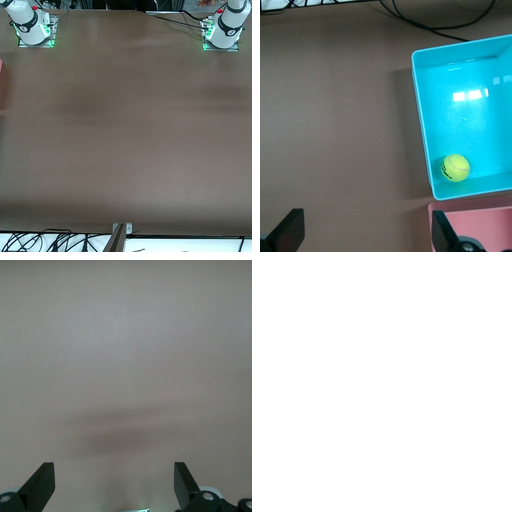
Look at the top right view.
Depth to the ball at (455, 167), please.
0.499 m
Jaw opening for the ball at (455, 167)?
0.065 m
